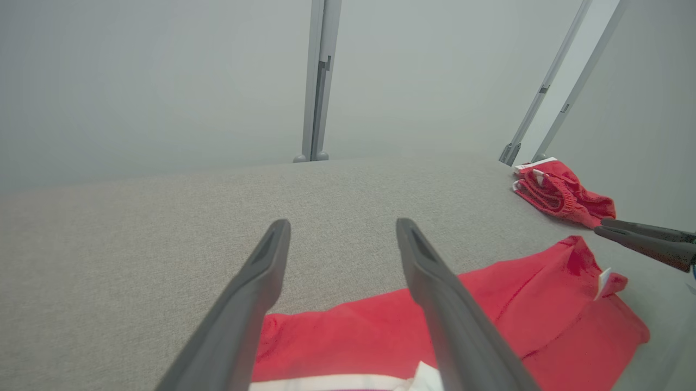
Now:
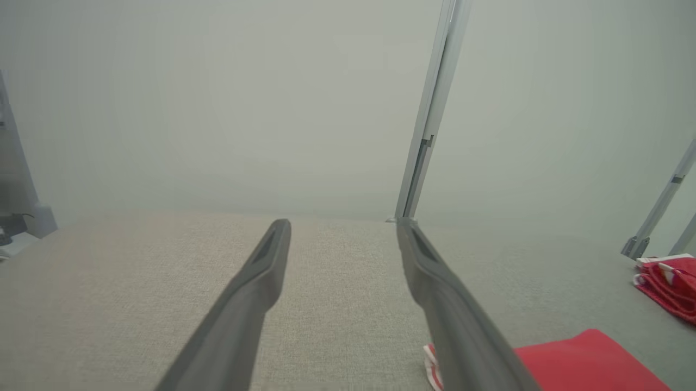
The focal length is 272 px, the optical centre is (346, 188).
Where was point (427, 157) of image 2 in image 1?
[327, 82]
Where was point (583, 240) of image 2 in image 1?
[472, 154]
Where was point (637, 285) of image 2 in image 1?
[515, 191]
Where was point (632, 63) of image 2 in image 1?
out of view
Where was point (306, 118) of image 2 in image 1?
[167, 41]
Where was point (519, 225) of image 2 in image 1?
[418, 144]
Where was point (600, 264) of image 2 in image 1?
[486, 175]
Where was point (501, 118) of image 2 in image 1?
[399, 35]
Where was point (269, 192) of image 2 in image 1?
[139, 144]
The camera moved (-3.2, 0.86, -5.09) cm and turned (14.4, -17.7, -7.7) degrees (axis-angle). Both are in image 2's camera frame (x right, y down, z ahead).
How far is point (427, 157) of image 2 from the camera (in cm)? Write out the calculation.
Same point in image 1: (327, 82)
Lens distortion: small
Without the rotation = (327, 82) rotated by (-14.4, 17.7, 7.7) degrees = (421, 157)
Parallax in x = 421 − 427 = -6 px, too small to triangulate
Depth by eye ≈ 80.1 cm
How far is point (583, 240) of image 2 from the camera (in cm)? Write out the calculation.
Same point in image 1: (472, 154)
Lens distortion: too large to triangulate
Depth by eye ≈ 56.9 cm
